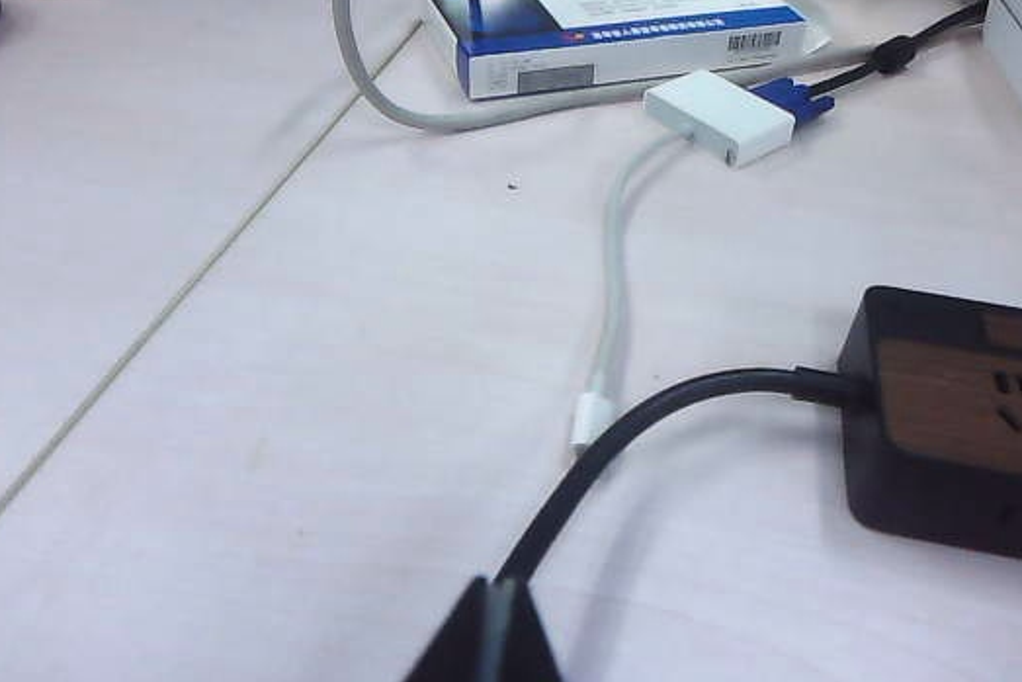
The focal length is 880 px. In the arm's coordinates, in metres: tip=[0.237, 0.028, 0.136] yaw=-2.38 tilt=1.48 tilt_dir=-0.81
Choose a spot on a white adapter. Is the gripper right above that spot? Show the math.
White adapter: at (700, 106)
Where the gripper would land: below the image
Offset right in the image ≈ 0.064 m
Offset up in the image ≈ 0.313 m
Image right, in the arm's axes = (cos(yaw), sin(yaw)) = (cos(-2.38), sin(-2.38)) = (-0.724, -0.690)
Image up, in the arm's axes = (-sin(yaw), cos(yaw)) = (0.690, -0.724)
Move = offset right × image right + offset up × image up = 0.064 × (-0.724, -0.690) + 0.313 × (0.690, -0.724) = (0.170, -0.271) m
New position = tip + move = (0.237, 0.028) + (0.170, -0.271) = (0.407, -0.243) m
Length of the move = √(0.170² + (-0.271)²) = 0.320 m
Lined up (within 0.02 m)? 0.320 ≥ 0.02, so no
